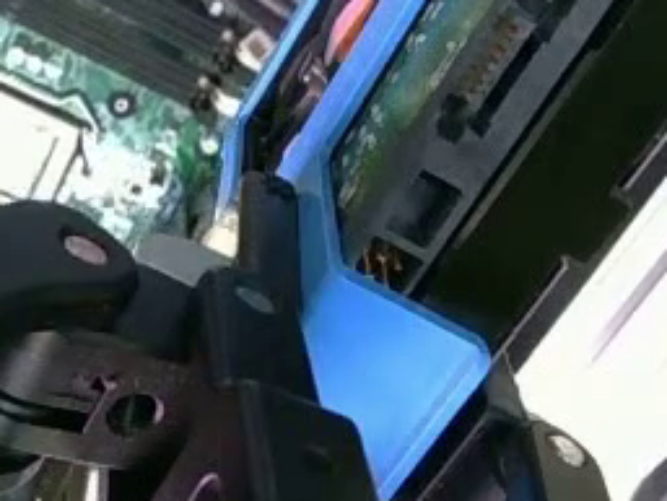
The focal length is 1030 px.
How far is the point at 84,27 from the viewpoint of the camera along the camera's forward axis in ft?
1.29

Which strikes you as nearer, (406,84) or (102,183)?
(406,84)

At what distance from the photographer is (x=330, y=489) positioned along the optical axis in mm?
87

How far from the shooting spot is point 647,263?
1.612 feet

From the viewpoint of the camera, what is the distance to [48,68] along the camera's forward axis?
40.4cm

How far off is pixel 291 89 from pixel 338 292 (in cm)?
10.0

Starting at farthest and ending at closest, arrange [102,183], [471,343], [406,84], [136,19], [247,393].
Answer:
[102,183], [136,19], [406,84], [471,343], [247,393]

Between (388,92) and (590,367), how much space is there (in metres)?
0.38

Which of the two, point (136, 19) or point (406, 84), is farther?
point (136, 19)

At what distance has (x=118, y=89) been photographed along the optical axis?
0.41 meters

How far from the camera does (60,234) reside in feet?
0.36

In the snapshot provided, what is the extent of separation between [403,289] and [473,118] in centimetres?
2.5

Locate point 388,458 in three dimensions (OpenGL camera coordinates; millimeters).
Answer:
(7, -28, -137)

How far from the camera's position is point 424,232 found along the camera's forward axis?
0.14 metres

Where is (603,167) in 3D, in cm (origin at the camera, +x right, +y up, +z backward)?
(3.6, 1.1, -14.1)

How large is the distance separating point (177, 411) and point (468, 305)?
49 mm

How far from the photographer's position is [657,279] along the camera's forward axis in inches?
19.50

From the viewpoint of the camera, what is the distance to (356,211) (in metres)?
0.15

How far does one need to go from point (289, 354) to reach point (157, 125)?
1.044ft

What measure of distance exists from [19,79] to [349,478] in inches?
13.81

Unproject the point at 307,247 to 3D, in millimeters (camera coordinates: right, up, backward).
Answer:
(-4, 0, -143)

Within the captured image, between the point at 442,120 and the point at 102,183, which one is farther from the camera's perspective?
the point at 102,183

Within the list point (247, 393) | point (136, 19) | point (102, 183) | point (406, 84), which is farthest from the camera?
point (102, 183)
